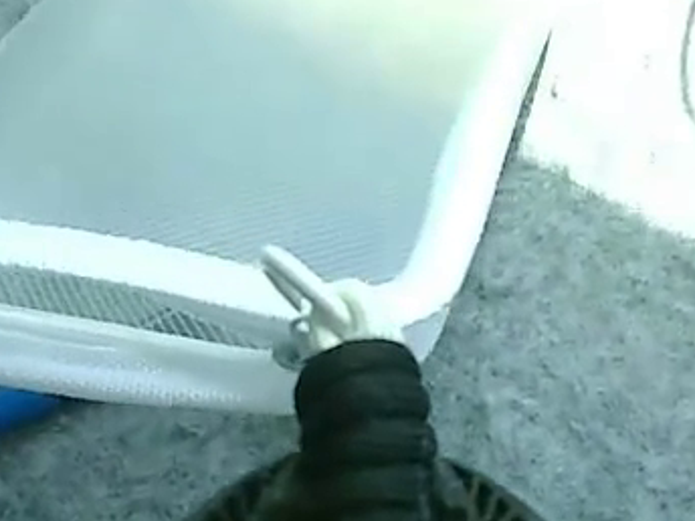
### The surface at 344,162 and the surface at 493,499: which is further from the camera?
The more distant is the surface at 344,162.

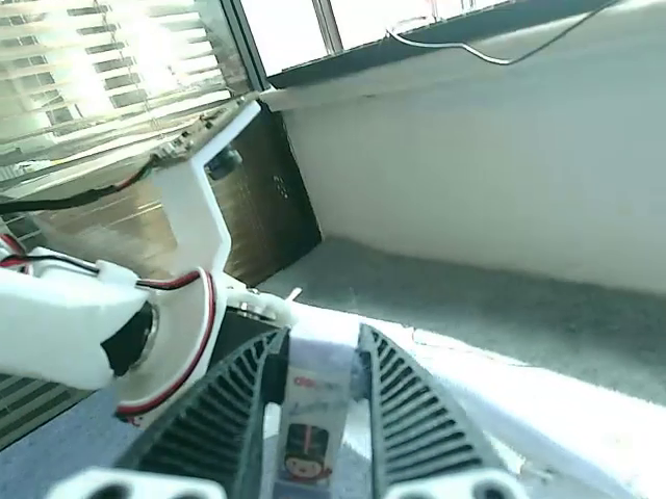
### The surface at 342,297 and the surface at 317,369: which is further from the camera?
The more distant is the surface at 342,297.

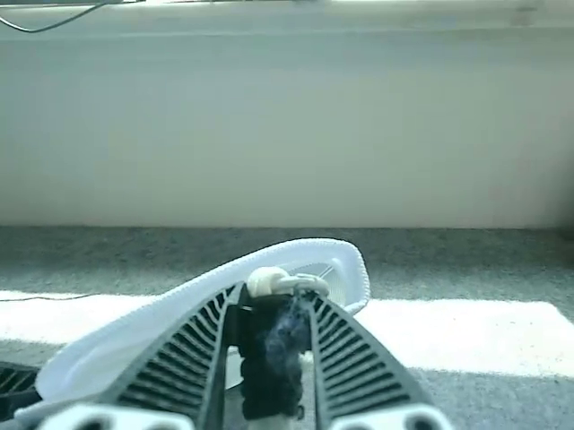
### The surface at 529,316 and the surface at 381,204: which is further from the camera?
The more distant is the surface at 381,204.

